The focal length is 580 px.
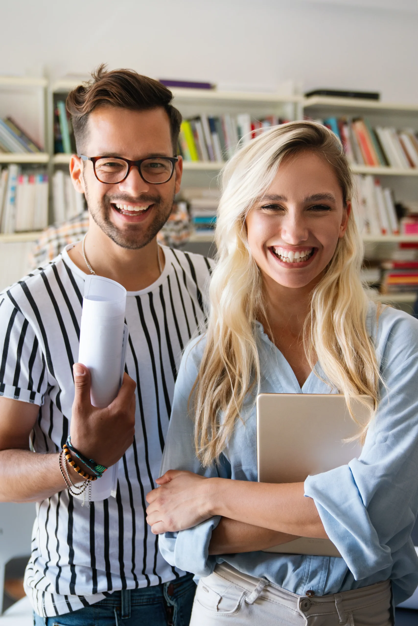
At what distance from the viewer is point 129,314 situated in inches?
52.6

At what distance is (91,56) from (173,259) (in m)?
3.10

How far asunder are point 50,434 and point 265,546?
525mm

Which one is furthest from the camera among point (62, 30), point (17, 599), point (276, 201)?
point (62, 30)

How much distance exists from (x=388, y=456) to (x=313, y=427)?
14 cm

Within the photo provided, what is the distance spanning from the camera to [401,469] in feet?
3.29

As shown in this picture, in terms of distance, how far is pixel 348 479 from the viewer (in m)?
1.01

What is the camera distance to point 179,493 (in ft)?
3.63

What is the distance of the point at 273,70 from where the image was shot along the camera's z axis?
4.47m

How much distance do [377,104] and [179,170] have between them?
11.0 feet

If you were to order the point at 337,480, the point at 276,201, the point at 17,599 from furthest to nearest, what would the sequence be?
the point at 17,599, the point at 276,201, the point at 337,480

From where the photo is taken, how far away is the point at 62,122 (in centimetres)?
376

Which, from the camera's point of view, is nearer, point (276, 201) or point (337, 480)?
point (337, 480)

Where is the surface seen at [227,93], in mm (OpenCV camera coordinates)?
(128, -1498, 3938)

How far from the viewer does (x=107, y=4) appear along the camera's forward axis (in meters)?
4.02

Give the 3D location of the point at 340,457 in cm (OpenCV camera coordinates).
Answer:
(25, 27, 110)

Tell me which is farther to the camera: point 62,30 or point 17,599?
point 62,30

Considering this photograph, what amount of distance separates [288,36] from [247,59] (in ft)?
1.28

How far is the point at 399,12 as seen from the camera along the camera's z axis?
182 inches

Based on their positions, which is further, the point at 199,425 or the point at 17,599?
the point at 17,599

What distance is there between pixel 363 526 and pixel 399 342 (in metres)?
0.35

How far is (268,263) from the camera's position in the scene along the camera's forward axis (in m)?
1.24

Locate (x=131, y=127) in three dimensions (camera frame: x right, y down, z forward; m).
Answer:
(-0.17, -0.41, 1.28)
